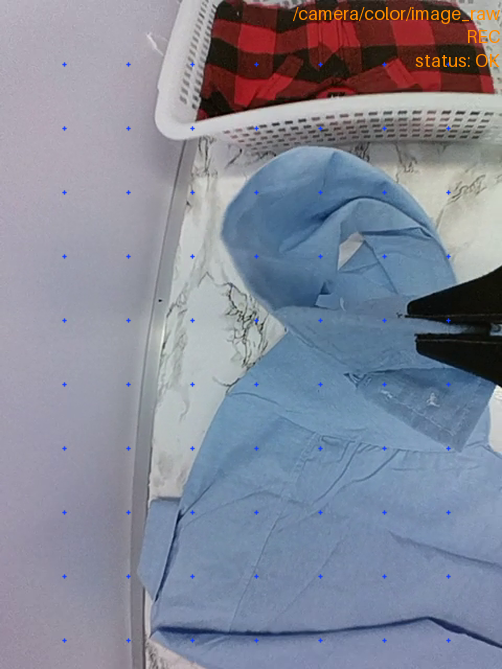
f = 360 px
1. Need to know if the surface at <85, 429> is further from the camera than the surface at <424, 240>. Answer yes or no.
Yes.
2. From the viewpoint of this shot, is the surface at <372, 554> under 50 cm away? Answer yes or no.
Yes.
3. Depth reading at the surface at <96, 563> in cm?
Roughly 33.4 cm from the viewpoint.
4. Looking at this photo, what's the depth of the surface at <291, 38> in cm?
Roughly 27.8 cm.
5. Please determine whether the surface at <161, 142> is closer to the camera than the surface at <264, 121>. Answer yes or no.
No.
